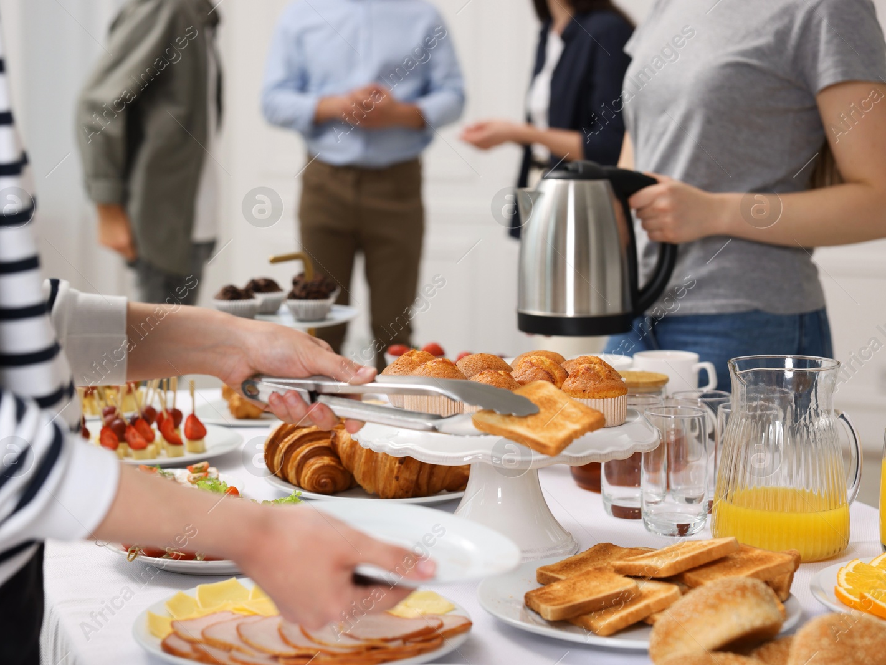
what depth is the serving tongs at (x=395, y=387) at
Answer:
About 4.0 ft from the camera.
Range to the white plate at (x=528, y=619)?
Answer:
Roughly 4.1 ft.
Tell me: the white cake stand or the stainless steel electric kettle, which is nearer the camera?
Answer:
The white cake stand, by the look of it.
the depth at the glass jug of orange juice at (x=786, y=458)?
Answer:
Depth: 4.6 ft.
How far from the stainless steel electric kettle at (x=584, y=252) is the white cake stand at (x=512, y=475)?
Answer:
Somewhere around 1.6 ft.
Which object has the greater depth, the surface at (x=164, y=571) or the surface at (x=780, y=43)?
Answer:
I think the surface at (x=780, y=43).
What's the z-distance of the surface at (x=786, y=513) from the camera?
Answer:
About 4.6 ft.
